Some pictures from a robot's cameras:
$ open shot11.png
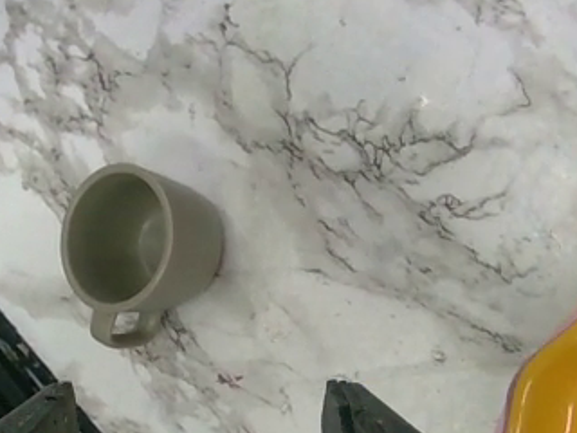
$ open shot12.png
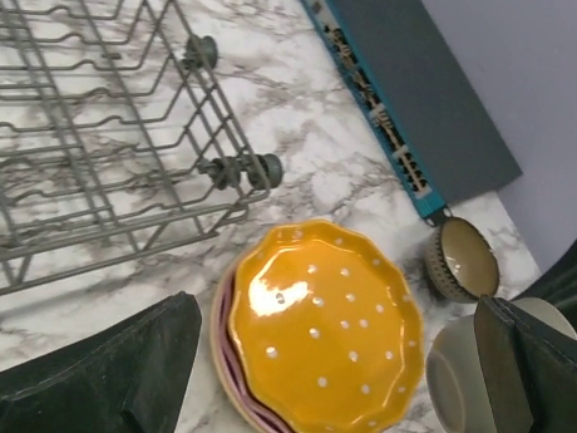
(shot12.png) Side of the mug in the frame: right.
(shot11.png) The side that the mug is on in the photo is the left.
